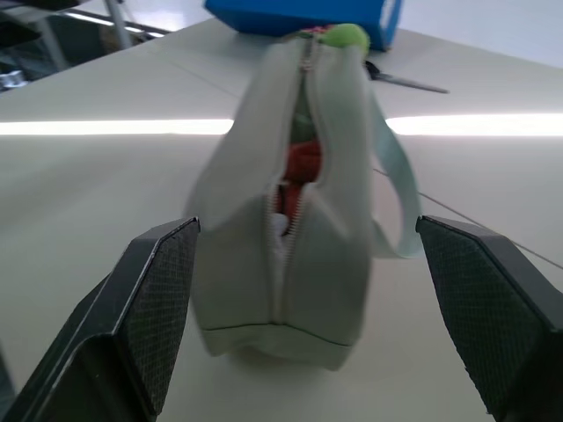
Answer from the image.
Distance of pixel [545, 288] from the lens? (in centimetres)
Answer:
~6.2 cm
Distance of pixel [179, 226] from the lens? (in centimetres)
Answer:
~8.8 cm
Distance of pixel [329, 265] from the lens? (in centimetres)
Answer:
~13.2 cm
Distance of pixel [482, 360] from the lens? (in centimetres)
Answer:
~7.2 cm
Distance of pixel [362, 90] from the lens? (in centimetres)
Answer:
~18.8 cm
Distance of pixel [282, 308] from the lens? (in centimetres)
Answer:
~13.8 cm
